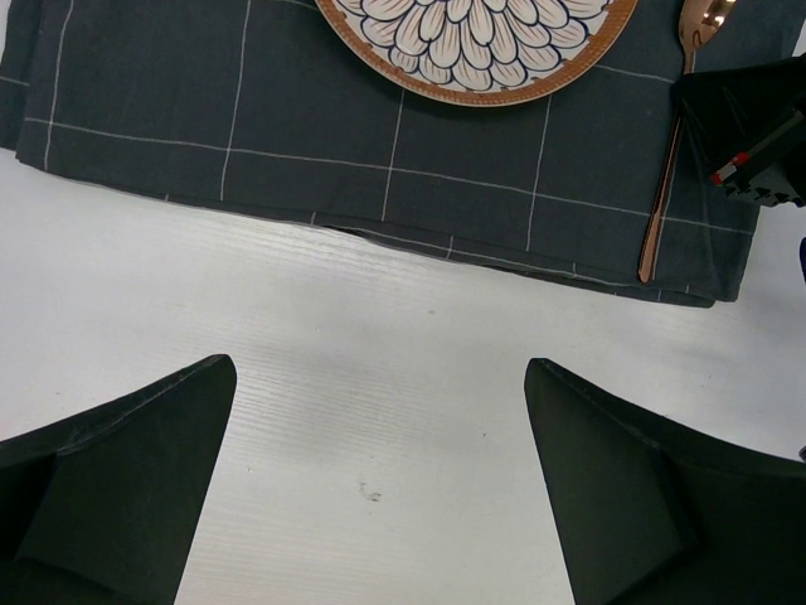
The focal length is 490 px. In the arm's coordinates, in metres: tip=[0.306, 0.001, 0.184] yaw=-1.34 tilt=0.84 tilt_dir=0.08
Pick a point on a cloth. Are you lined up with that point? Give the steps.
Cloth: pixel (233, 106)
Going straight down, the gripper lands at: (347, 321)
Error right in the picture ≈ -0.067 m
Error up in the picture ≈ 0.128 m
Picture right, in the arm's axes = (cos(yaw), sin(yaw)) = (cos(-1.34), sin(-1.34)) = (0.229, -0.973)
Picture up, in the arm's axes = (-sin(yaw), cos(yaw)) = (0.973, 0.229)
Move = error right · picture right + error up · picture up = -0.067 · (0.229, -0.973) + 0.128 · (0.973, 0.229) = (0.109, 0.095) m
New position = tip + move = (0.306, 0.001) + (0.109, 0.095) = (0.415, 0.096) m
Length of the move = √(0.109² + 0.095²) = 0.145 m
Lined up (within 0.02 m)? 0.145 ≥ 0.02, so no
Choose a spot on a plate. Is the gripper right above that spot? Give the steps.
Plate: pixel (488, 53)
Going straight down, the gripper lands at: (347, 321)
Error right in the picture ≈ 0.086 m
Error up in the picture ≈ 0.165 m
Picture right, in the arm's axes = (cos(yaw), sin(yaw)) = (cos(-1.34), sin(-1.34)) = (0.229, -0.973)
Picture up, in the arm's axes = (-sin(yaw), cos(yaw)) = (0.973, 0.229)
Move = error right · picture right + error up · picture up = 0.086 · (0.229, -0.973) + 0.165 · (0.973, 0.229) = (0.180, -0.046) m
New position = tip + move = (0.306, 0.001) + (0.180, -0.046) = (0.486, -0.045) m
Length of the move = √(0.180² + (-0.046)²) = 0.186 m
Lined up (within 0.02 m)? 0.186 ≥ 0.02, so no
